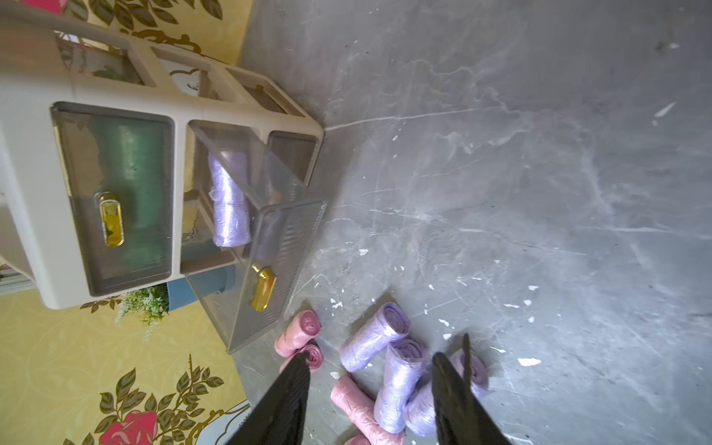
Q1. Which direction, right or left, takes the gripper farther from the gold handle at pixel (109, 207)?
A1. right

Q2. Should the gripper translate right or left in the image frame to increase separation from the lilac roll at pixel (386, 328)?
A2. left

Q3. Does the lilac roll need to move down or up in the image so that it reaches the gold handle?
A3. up

